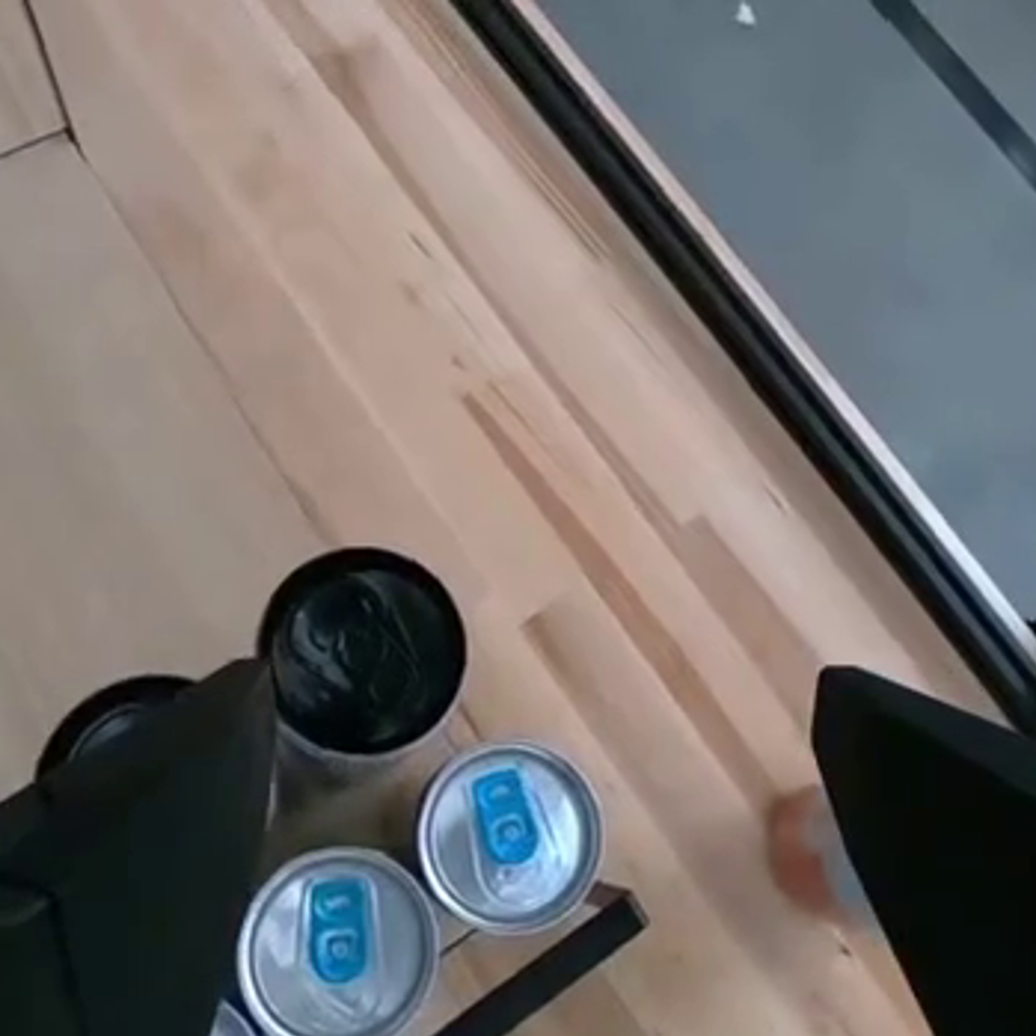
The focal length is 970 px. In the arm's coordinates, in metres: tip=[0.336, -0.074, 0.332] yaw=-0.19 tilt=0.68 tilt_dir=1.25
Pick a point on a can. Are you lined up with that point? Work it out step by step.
Can: at (509, 826)
Where the gripper would land if it went straight down: (450, 785)
Offset right in the image ~ 0.015 m
Offset up in the image ~ -0.011 m
Image right, in the arm's axes = (cos(yaw), sin(yaw)) = (cos(-0.19), sin(-0.19)) = (0.982, -0.189)
Image up, in the arm's axes = (-sin(yaw), cos(yaw)) = (0.189, 0.982)
Move = offset right * image right + offset up * image up = 0.015 * (0.982, -0.189) + (-0.011) * (0.189, 0.982) = (0.013, -0.014) m
Goal = tip + move = (0.336, -0.074) + (0.013, -0.014) = (0.349, -0.088) m
Length of the move = sqrt(0.013**2 + (-0.014)**2) = 0.019 m
Lined up (within 0.02 m)? 0.019 < 0.02, so yes
